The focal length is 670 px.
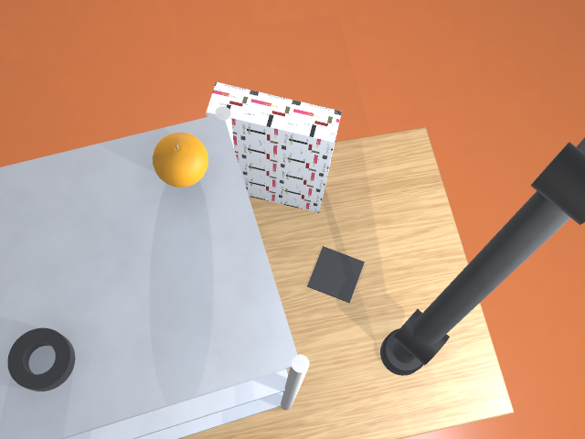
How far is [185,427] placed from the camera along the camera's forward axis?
1.088m

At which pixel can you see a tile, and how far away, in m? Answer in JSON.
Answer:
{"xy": [335, 274], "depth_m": 1.197}

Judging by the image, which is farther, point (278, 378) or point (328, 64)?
point (328, 64)

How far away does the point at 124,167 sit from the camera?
0.778 metres

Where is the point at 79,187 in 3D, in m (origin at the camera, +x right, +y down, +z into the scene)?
(-0.242, -0.036, 0.767)

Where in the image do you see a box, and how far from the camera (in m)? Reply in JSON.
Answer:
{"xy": [280, 144], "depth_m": 1.025}

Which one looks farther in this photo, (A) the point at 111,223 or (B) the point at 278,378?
(B) the point at 278,378

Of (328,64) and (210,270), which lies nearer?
(210,270)

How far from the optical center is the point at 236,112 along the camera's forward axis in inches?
38.85

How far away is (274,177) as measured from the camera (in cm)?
114.3

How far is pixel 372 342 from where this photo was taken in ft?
3.810

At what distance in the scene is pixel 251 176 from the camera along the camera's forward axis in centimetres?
115.8

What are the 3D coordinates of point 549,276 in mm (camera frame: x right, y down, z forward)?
(762, 169, 1971)

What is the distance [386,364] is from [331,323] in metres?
0.118

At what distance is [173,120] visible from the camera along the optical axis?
6.893 feet

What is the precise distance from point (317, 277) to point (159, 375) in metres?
0.532

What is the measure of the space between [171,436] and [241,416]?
0.380ft

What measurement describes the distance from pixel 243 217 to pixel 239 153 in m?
0.342

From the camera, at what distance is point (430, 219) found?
4.094ft
